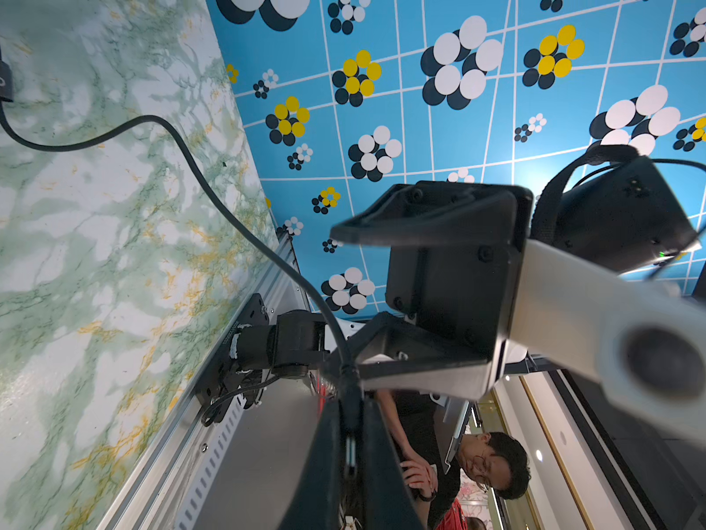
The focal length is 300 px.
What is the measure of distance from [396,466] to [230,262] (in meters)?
0.47

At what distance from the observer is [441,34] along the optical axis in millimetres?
526

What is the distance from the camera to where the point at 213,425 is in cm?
41.4

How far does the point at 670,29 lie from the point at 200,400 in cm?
91.9

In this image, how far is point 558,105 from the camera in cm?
56.4

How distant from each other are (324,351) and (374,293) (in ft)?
1.25

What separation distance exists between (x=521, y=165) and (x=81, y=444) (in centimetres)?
76.7

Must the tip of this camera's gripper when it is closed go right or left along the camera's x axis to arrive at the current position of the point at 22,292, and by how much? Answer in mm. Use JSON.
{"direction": "left", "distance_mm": 247}

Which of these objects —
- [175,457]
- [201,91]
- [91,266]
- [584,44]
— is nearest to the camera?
[91,266]

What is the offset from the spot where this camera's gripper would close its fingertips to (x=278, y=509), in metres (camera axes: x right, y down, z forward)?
(-0.140, 0.386, 0.482)

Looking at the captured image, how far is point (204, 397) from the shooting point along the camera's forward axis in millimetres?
390

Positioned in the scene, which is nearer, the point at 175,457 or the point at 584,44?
the point at 175,457

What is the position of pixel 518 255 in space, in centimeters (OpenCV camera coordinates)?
(7.5, -0.4, 13.7)

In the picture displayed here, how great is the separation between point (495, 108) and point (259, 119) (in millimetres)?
481

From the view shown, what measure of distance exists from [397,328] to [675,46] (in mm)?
735

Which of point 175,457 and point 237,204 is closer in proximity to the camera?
point 175,457

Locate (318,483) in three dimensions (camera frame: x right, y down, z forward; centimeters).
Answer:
(-0.7, 4.3, 6.5)

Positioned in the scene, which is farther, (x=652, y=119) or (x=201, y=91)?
(x=652, y=119)

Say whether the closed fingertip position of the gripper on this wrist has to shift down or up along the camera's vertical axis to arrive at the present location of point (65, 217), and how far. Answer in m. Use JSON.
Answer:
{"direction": "up", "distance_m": 0.085}

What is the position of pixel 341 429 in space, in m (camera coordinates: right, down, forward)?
(-0.003, 0.043, 0.085)

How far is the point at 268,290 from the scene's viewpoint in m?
0.60

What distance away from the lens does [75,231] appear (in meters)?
0.26

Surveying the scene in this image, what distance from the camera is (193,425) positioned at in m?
0.38

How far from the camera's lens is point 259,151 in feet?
2.12

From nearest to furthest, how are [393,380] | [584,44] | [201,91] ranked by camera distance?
[393,380] → [201,91] → [584,44]

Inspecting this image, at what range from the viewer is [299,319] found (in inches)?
17.39

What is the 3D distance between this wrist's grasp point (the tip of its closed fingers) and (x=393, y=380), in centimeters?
3.7
